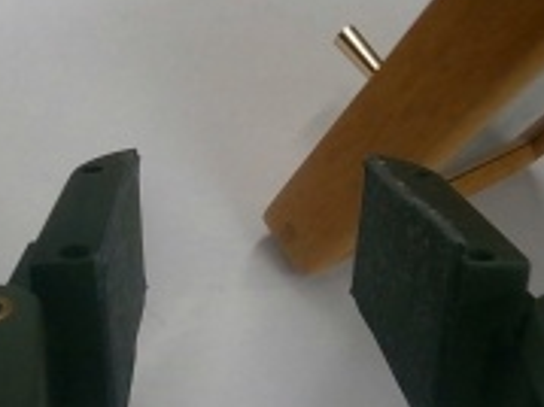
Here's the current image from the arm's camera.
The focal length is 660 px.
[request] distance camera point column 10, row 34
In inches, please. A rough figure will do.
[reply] It's 8 in away.
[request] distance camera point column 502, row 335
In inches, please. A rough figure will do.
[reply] It's 3 in away.
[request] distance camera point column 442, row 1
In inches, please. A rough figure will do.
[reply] It's 5 in away.
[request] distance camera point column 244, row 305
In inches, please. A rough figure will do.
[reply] It's 7 in away.
